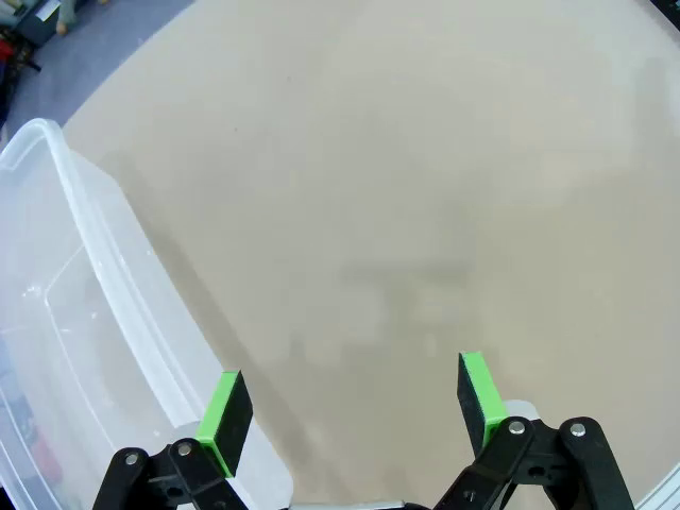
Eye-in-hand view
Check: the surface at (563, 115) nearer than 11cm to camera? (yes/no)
No
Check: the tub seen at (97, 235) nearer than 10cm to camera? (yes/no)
No
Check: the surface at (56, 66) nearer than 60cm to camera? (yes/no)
No
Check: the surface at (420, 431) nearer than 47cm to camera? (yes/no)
Yes
